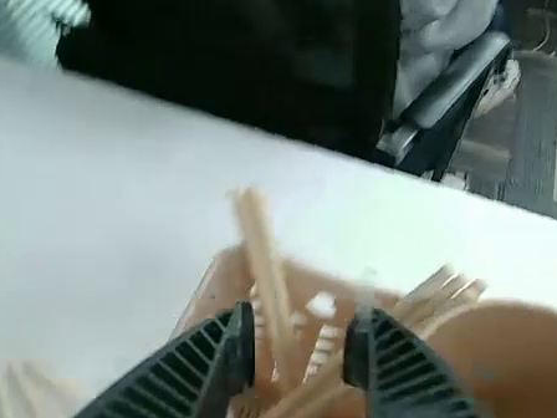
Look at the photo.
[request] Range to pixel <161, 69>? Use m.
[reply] Estimated at 0.581 meters.
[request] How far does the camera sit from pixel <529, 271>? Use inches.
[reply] Maybe 15.9 inches.
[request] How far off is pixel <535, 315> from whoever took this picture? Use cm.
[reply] About 18.3 centimeters from the camera.
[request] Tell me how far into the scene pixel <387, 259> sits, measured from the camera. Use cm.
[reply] Pixel <387, 259> sits about 39.9 centimeters away.
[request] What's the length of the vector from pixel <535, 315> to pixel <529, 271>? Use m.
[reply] About 0.240 meters.
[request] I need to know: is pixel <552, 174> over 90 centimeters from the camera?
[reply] Yes.
